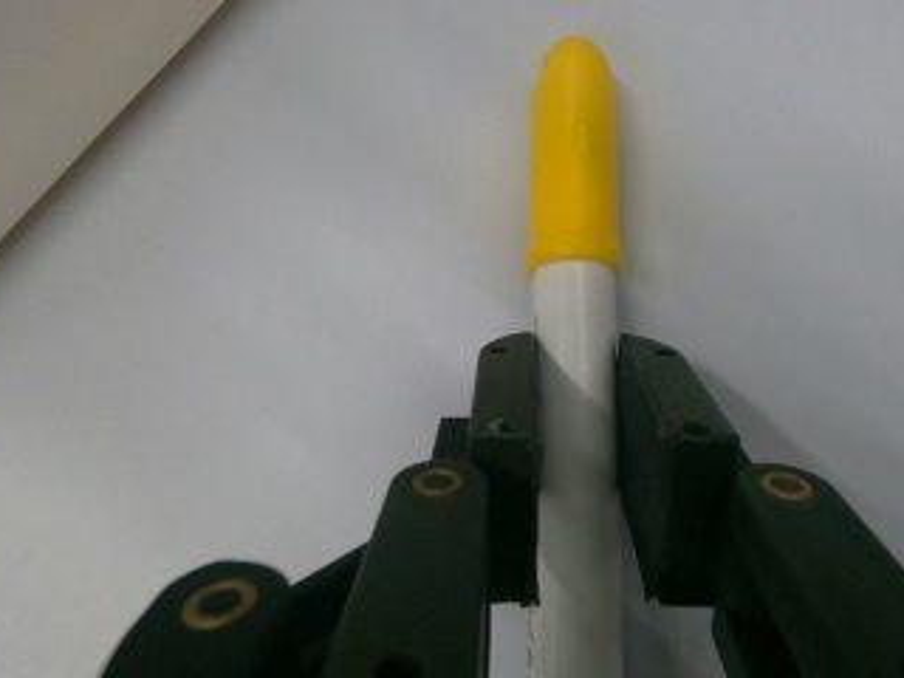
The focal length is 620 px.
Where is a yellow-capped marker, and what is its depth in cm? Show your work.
Position in the image: (574, 131)
Edges: (532, 153), (614, 153)
Size in pixels = 614 − 532 = 82 px
Actual size ≈ 1.3 cm
Depth = focal length × actual size ÷ size in pixels = 620 × 1.3 ÷ 82 = 9.8 cm
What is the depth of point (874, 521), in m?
0.10
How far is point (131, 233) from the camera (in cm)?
13.1
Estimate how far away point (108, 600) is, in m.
0.12
